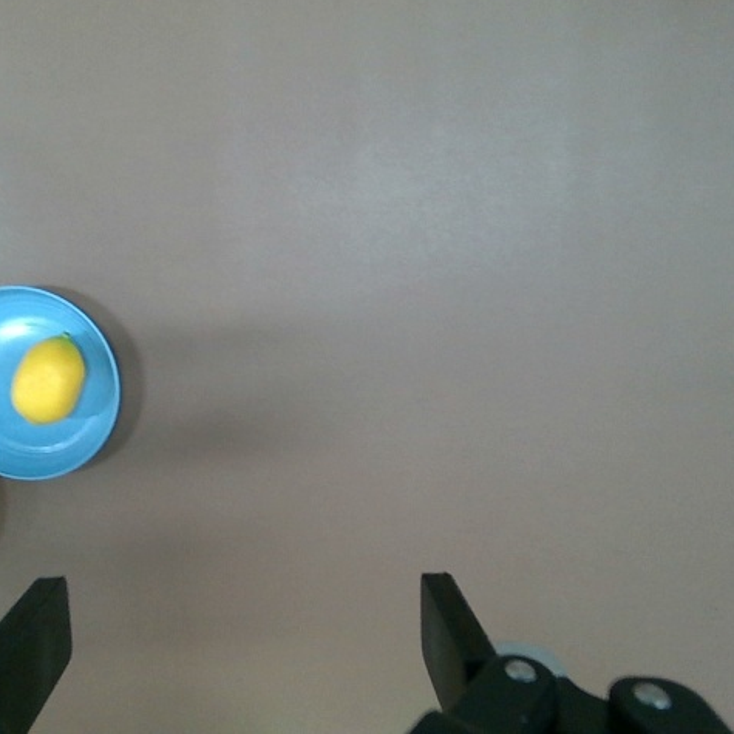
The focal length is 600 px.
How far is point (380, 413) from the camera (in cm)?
61.2
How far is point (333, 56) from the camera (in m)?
0.556
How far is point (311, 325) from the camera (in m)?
0.601
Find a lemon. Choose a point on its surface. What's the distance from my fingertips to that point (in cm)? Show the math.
Where the fingertips would meet: pixel (247, 583), depth ≈ 16.4 cm
Lemon: pixel (48, 377), depth ≈ 56.0 cm
Forward = object depth - fingertip depth = 56.0 - 16.4 = 39.6 cm
Right of the fingertips ≈ -21.3 cm
Down from the fingertips ≈ -4.8 cm
Distance = √(forward² + right² + down²) = √(39.6² + (-21.3)² + (-4.8)²) = 45.2 cm
